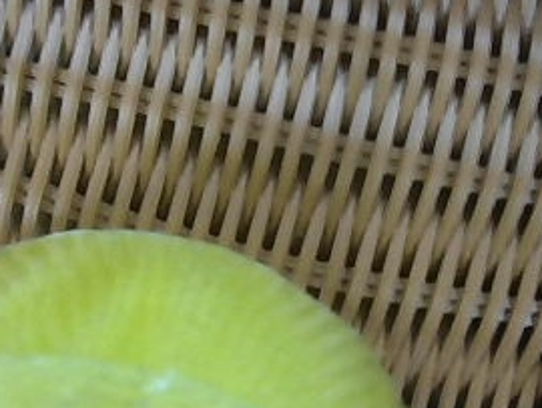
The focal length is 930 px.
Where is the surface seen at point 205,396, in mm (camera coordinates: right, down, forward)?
(-8, 23, 115)

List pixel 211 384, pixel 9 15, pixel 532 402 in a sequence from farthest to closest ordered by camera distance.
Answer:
pixel 532 402
pixel 9 15
pixel 211 384

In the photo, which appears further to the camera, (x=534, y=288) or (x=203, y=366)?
(x=534, y=288)

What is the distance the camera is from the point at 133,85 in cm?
17.5

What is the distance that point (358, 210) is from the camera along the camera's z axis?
0.183 meters

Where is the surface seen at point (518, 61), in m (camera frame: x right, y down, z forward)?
(0.048, -0.027, 0.176)

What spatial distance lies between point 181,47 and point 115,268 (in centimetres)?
5.0

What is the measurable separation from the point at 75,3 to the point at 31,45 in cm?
1.2

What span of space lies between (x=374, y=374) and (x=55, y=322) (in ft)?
0.173

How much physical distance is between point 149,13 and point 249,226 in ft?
0.149

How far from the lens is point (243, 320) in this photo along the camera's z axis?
0.444 feet

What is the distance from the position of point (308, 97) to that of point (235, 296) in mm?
50

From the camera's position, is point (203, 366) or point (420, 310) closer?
point (203, 366)

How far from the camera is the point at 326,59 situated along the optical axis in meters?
0.174

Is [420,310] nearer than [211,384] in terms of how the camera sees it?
No

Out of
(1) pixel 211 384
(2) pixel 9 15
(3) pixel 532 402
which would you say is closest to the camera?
(1) pixel 211 384

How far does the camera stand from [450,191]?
0.600ft

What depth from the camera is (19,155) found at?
17.9 centimetres

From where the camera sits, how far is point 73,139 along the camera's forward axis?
17.9 cm

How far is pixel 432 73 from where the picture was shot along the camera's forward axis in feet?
0.581

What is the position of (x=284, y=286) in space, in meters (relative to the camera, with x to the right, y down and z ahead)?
(0.002, 0.013, 0.153)

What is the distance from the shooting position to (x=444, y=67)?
0.572 ft
